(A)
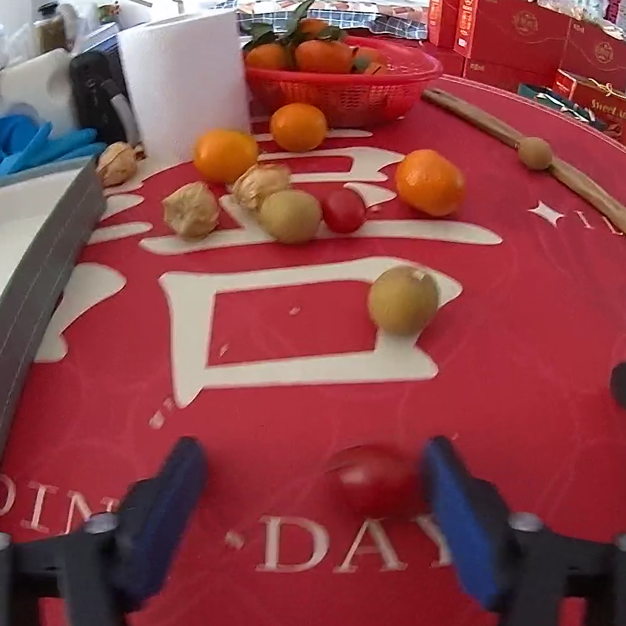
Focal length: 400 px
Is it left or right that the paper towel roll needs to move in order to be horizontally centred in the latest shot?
Right.
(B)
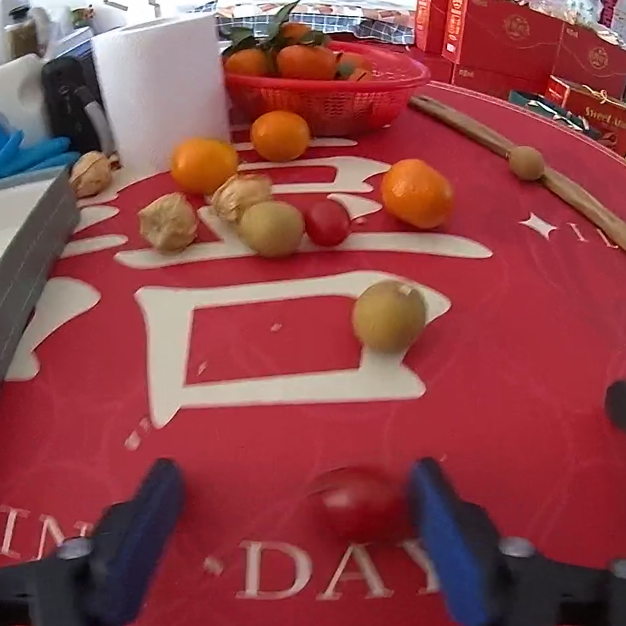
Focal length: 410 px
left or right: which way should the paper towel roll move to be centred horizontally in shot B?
Right.
